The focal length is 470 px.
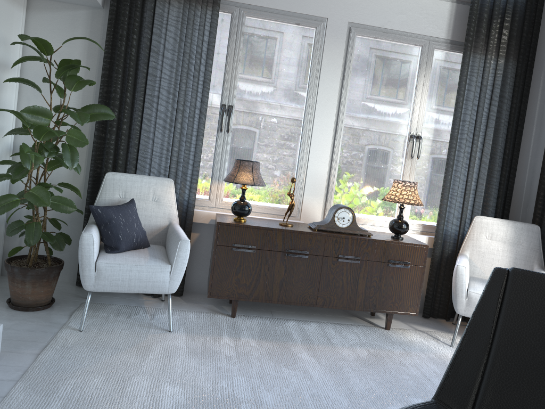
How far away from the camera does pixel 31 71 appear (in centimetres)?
316

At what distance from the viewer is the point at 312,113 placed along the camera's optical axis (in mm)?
3434

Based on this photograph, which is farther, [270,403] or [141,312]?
[141,312]

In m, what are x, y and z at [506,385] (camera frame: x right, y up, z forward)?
(0.65, -0.56, 1.31)

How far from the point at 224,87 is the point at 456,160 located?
178 centimetres

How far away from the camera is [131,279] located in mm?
2554

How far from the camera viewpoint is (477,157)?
353 cm

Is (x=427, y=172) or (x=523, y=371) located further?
(x=427, y=172)

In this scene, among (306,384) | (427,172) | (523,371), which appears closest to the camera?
(523,371)

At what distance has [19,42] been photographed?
2.49 m

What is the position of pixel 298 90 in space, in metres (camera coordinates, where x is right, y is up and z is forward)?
(0.19, 0.69, 3.43)

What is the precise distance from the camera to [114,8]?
3086mm

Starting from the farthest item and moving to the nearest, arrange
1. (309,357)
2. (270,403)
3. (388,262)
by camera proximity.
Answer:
(388,262)
(309,357)
(270,403)

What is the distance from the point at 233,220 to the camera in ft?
9.98

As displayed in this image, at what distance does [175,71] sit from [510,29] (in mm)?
2442

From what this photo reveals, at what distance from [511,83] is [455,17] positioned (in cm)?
64

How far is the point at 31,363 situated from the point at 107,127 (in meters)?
1.59

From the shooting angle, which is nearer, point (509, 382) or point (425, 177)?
point (509, 382)

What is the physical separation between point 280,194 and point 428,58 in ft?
4.90

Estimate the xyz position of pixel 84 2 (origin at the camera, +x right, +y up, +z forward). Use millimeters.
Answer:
(-1225, 1195, 3079)

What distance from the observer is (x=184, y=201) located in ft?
10.7

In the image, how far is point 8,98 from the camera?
303 centimetres

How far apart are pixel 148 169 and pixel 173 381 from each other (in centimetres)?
153
